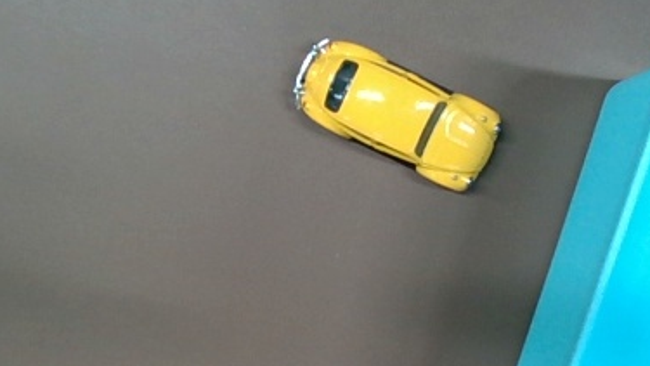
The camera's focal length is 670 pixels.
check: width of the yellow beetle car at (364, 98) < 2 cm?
Nope

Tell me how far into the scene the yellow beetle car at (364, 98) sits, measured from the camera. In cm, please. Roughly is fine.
34 cm

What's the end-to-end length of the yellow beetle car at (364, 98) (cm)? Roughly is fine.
11 cm

